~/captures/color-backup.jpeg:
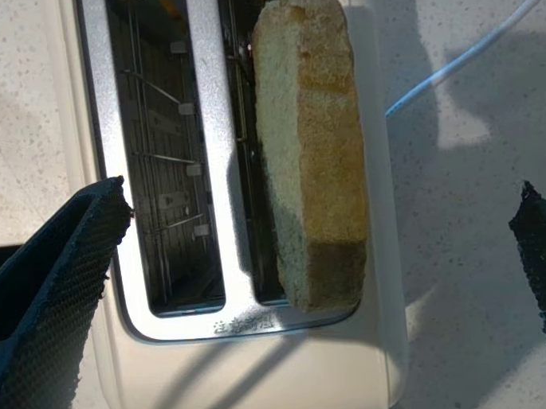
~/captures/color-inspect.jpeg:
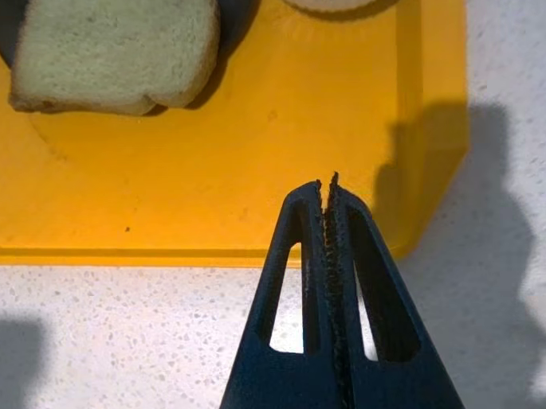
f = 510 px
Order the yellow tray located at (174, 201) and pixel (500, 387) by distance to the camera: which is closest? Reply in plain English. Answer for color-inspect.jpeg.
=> Pixel (500, 387).
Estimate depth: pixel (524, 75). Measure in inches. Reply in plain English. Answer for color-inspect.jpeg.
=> 12.8 inches, roughly.
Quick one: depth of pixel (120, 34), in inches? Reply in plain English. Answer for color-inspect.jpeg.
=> Its depth is about 13.3 inches.
